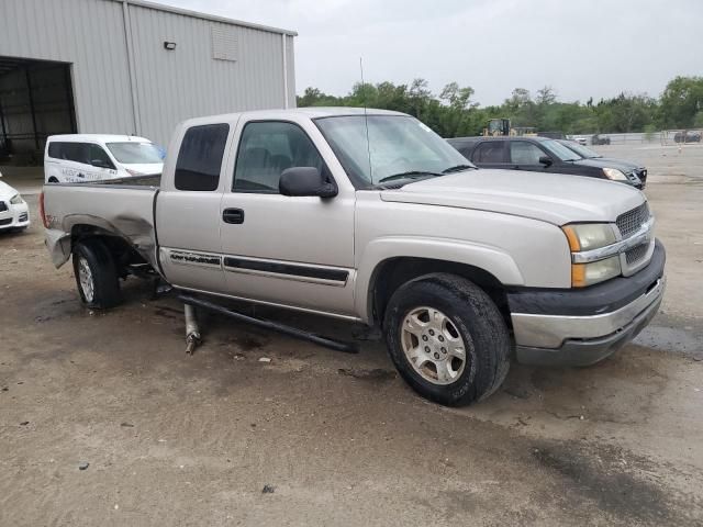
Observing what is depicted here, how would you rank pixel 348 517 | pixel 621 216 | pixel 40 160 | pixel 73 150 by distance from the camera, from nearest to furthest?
pixel 348 517, pixel 621 216, pixel 73 150, pixel 40 160

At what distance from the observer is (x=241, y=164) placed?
14.5ft

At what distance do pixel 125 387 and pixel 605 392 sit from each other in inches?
129

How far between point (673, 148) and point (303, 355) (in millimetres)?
48149

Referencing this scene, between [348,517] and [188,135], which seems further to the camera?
[188,135]

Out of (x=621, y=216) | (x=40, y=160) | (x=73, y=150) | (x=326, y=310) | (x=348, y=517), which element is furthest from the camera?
(x=40, y=160)

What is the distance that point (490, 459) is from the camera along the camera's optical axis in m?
3.14

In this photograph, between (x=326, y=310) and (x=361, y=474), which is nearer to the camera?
(x=361, y=474)

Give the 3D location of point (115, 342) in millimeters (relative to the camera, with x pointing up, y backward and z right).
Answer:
(-677, -5117, -2031)

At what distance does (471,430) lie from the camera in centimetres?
342

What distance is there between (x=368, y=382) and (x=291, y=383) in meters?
0.54

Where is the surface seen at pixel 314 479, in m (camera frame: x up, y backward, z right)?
(-1.09, -3.00, -0.19)

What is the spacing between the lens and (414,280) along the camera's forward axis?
3641mm

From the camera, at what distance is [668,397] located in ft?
12.4

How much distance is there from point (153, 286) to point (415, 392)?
4084mm

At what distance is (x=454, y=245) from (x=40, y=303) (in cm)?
498

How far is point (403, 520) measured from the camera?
2.65 m

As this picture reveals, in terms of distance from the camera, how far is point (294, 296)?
13.8ft

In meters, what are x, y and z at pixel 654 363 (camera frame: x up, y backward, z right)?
(-0.73, -4.31, 2.20)

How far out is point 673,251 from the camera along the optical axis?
25.9 feet

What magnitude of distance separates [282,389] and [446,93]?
15.3 m

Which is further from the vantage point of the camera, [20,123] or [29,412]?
[20,123]

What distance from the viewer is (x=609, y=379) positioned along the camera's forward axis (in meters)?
4.07
